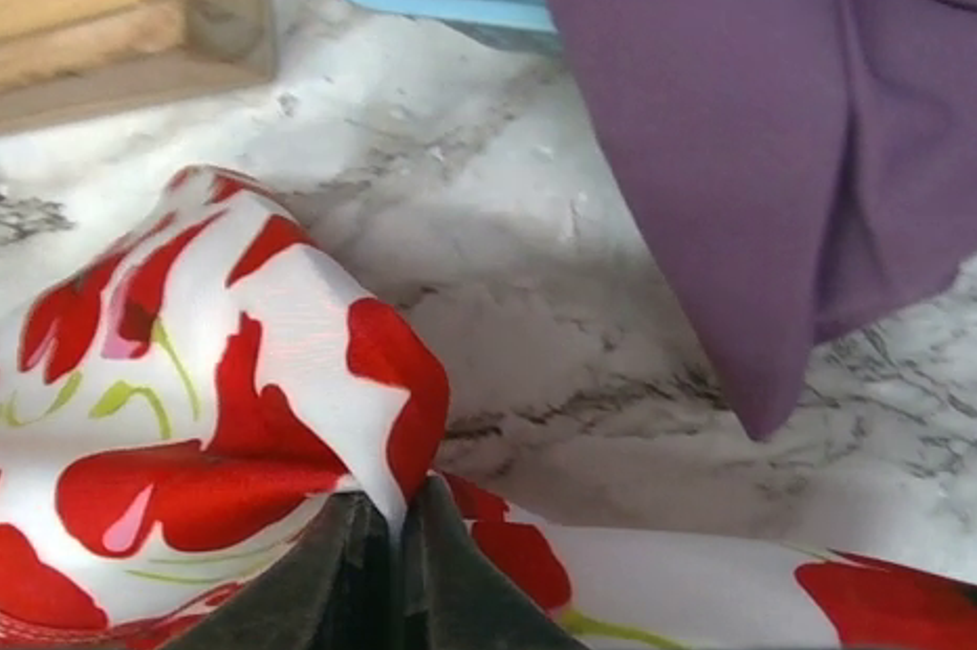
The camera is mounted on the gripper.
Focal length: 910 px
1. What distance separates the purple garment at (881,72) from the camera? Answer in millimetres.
From where the picture was taken, the purple garment is about 164 mm away.
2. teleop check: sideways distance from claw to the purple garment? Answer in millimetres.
The sideways correction needed to align the end effector with the purple garment is 87 mm right.
